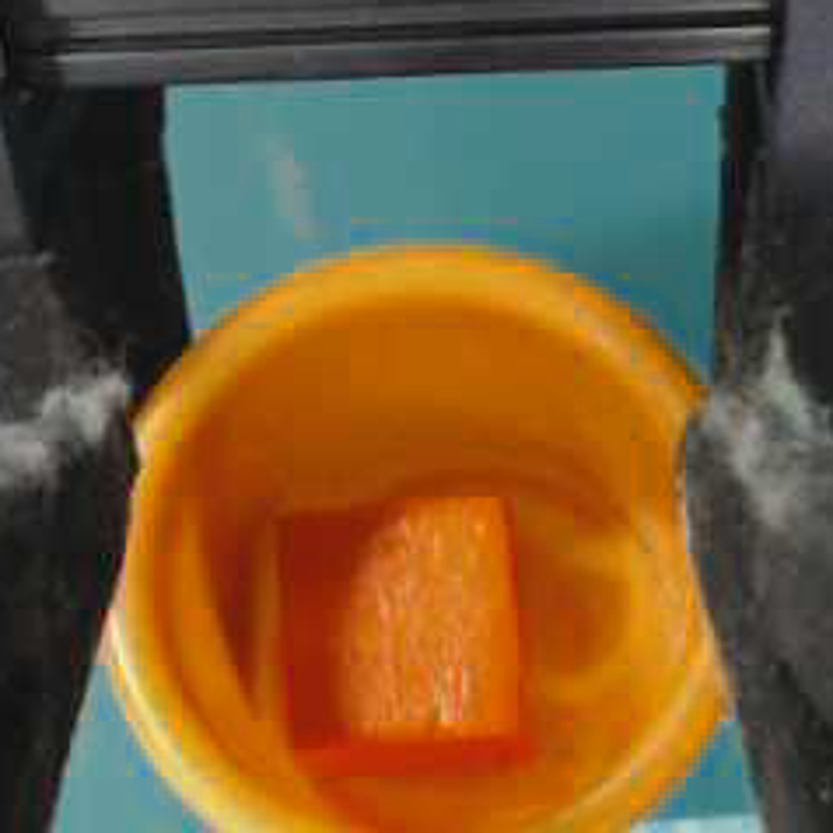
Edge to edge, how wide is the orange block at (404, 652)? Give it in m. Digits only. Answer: 0.018
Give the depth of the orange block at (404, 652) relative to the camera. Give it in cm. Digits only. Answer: 16.8
